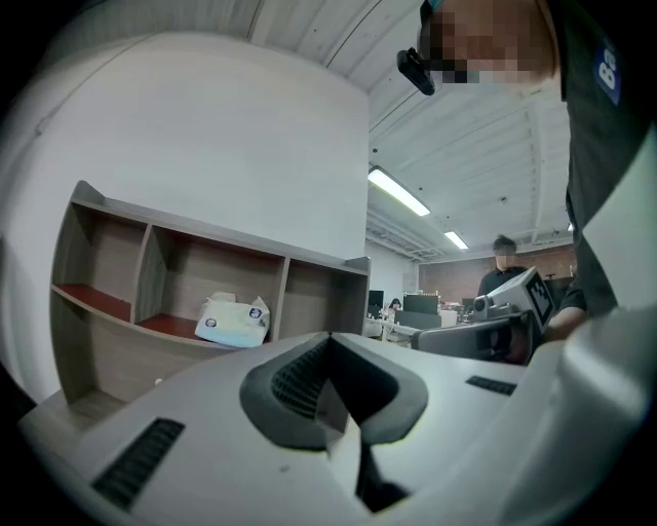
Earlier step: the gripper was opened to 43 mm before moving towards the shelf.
I need to know: is the spot at pixel (x=209, y=276) nearer the camera than the pack at (x=231, y=321) is? Yes or no? Answer: No.
How far does the spot at pixel (x=186, y=278) lie from the point of view of this shot? Round it. Don't use digits. Answer: Thirty-two centimetres.
Say the depth of the spot at pixel (x=432, y=303). Round it. Don't use digits. Answer: Two hundred thirteen centimetres.
Which is nearest the camera out of the spot at pixel (x=261, y=176) and the spot at pixel (x=331, y=132)? Answer: The spot at pixel (x=261, y=176).
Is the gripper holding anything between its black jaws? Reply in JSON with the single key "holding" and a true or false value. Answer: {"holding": false}
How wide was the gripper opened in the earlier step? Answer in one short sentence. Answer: The gripper was opened to 43 mm.
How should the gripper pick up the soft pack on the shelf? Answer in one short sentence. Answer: Grip it gently around its sides so the soft packaging isn't crushed.
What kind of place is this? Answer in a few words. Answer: An indoor office or workspace.
